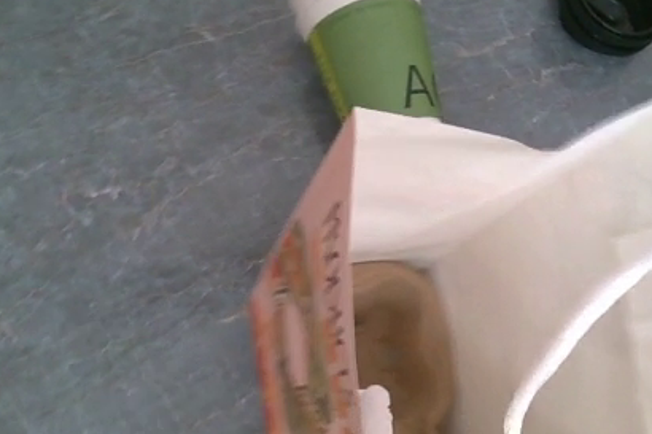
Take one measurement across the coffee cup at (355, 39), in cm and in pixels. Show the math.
Real size: about 7.8 cm
Opposite edges: (309, 47), (425, 27)
Size in pixels = sqrt((425 - 309)^2 + (47 - 27)^2) = 118 px
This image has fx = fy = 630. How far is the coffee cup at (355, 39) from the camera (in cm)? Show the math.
Depth = focal length * real size / size in pixels = 630 * 7.8 / 118 = 41.6 cm
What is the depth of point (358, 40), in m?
0.397
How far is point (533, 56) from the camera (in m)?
0.500
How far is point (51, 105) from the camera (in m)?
0.428
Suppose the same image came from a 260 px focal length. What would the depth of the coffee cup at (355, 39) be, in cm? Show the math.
Depth = focal length * real size / size in pixels = 260 * 7.8 / 118 = 17.2 cm
